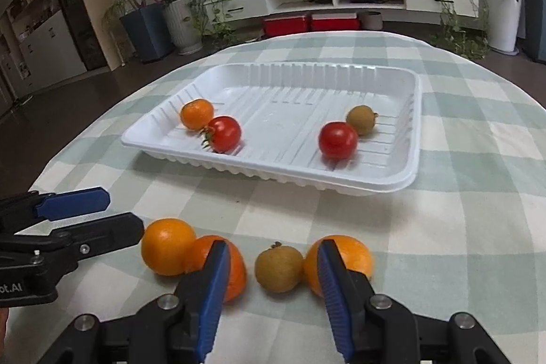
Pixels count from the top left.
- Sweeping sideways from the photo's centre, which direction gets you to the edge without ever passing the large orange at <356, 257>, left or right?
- Left.
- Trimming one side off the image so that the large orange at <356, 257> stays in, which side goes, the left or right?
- Left.
